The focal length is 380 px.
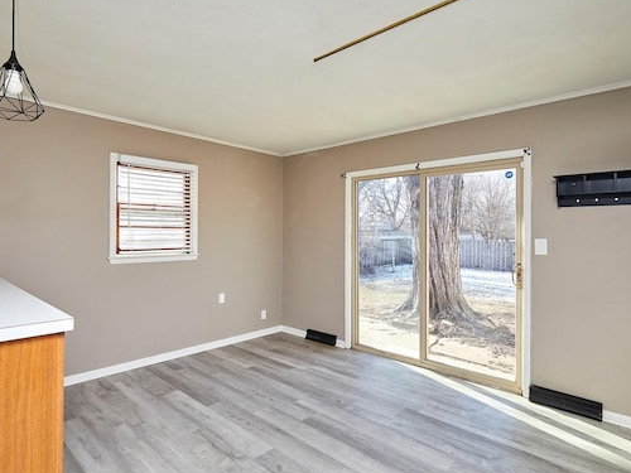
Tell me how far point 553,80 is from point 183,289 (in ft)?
12.9

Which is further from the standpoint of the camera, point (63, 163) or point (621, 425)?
point (63, 163)

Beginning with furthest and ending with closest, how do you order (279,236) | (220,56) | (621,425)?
1. (279,236)
2. (621,425)
3. (220,56)

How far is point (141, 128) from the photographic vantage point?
3.84m

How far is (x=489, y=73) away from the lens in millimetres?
2601

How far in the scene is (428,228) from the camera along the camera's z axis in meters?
3.90

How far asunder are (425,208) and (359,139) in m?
1.18

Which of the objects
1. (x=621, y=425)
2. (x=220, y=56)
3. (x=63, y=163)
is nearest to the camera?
(x=220, y=56)

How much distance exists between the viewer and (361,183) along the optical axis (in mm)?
4511

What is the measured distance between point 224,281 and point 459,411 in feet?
9.49

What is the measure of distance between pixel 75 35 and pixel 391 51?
1840 mm

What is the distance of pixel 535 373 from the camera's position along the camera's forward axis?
319 cm

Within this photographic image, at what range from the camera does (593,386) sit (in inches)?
115

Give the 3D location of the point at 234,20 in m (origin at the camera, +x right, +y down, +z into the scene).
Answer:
(-0.43, -1.13, 1.94)

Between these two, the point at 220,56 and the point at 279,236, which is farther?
the point at 279,236

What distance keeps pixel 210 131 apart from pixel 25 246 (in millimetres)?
2029

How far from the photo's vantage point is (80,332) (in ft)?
11.3

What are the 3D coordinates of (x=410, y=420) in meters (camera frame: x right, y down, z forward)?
(0.71, 1.37, 2.83)

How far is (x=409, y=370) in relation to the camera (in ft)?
12.6

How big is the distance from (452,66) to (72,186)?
3.32 meters

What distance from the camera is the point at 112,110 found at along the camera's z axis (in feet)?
11.2

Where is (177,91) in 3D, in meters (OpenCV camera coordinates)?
(-1.09, -1.15, 2.94)

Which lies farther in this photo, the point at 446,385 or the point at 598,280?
the point at 446,385
